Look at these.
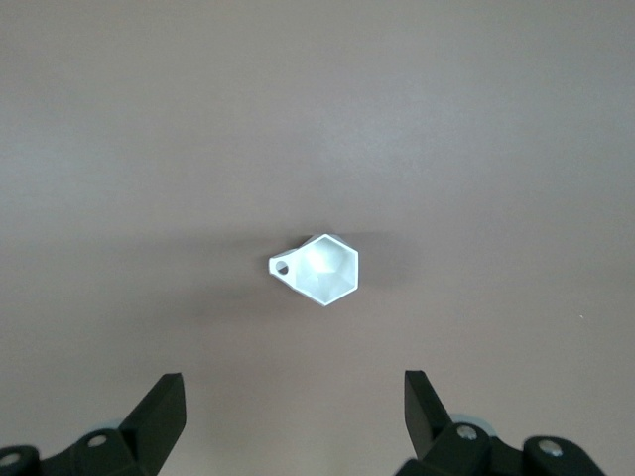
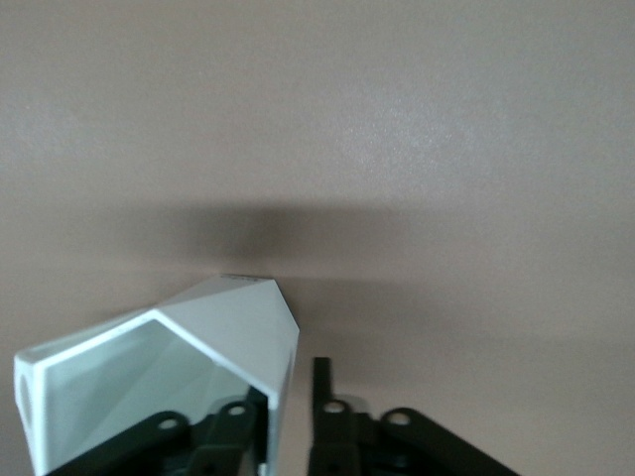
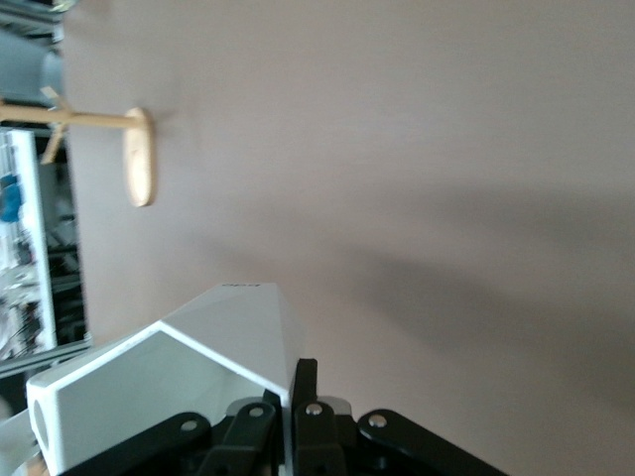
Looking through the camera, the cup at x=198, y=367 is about 191 millimetres away.
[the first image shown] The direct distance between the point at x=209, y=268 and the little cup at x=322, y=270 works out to 168 millimetres.
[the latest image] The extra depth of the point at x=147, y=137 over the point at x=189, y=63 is 164 millimetres.
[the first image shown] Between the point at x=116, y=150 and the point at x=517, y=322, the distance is 626 millimetres.
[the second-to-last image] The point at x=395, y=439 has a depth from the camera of 103 millimetres.
